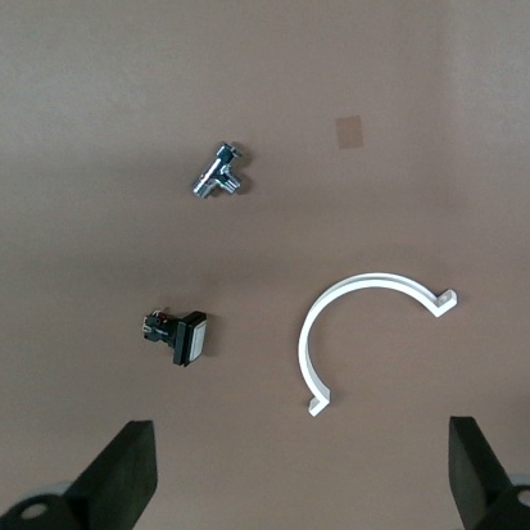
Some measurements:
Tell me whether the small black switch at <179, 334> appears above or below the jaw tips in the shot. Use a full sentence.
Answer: In the shot, the small black switch at <179, 334> is above the jaw tips.
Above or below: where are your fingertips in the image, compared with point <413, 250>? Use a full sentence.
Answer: In the image, the fingertips are below point <413, 250>.
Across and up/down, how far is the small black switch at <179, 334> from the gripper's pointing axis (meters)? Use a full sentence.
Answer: In the gripper's own frame, pointing the fingers straight at the small black switch at <179, 334> calls for a shift of 0.152 m to the left and 0.065 m down.
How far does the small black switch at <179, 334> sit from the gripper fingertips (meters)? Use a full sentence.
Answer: The straight-line distance between the gripper tips and the small black switch at <179, 334> is 0.380 m.
